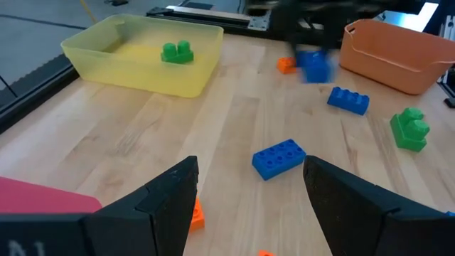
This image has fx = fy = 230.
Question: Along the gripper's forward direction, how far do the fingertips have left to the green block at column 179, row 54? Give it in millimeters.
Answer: Around 409 mm to go.

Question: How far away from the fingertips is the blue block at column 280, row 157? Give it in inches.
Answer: About 7.6 in straight-line.

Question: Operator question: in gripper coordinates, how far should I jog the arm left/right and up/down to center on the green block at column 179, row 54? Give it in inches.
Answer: The in-plane displacement from the gripper axis to the green block at column 179, row 54 amounts to 4.6 in to the left and 1.6 in up.

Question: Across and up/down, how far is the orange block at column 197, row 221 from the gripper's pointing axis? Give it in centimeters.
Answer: The gripper should go 4.2 cm to the left and 11.0 cm down.

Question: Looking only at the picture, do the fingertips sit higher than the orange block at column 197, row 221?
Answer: Yes.

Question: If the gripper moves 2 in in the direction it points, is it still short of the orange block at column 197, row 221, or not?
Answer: yes

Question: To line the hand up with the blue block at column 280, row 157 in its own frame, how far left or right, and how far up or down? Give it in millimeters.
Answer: Aligning the claw with the blue block at column 280, row 157 in the tool frame takes 54 mm to the right and 77 mm down.

